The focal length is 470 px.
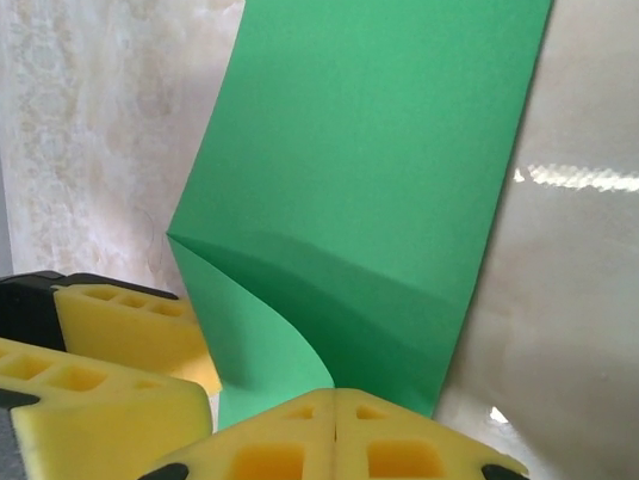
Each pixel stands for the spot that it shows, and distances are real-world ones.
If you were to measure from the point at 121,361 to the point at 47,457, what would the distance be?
56mm

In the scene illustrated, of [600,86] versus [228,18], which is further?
[228,18]

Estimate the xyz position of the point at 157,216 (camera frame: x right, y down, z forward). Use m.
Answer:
(-0.072, -0.010, 0.213)

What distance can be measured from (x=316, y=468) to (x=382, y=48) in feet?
0.28

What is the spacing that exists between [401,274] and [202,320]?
6.3 cm

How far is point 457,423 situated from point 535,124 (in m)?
0.06

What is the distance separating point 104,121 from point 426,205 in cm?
21.4

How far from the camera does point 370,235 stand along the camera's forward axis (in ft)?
0.37

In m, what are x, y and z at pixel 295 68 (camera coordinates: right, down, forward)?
(-0.007, -0.047, 0.127)

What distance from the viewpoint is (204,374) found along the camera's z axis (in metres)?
0.14

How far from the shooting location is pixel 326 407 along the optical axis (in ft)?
0.27

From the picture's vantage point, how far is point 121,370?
10.9cm

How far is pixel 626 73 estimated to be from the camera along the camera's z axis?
2.75 inches

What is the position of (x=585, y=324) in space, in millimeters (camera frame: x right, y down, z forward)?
(46, 14, 79)

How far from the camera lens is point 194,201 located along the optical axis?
16.5 cm

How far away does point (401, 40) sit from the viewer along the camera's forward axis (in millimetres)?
100

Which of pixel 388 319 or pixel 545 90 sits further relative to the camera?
pixel 388 319

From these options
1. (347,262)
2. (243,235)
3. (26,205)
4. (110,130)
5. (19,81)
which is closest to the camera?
(347,262)

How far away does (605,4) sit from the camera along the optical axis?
0.232ft

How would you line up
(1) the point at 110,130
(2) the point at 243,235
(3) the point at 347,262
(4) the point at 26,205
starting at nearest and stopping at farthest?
1. (3) the point at 347,262
2. (2) the point at 243,235
3. (1) the point at 110,130
4. (4) the point at 26,205

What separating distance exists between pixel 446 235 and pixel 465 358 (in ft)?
0.09

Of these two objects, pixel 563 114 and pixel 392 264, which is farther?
pixel 392 264

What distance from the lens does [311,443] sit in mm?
69
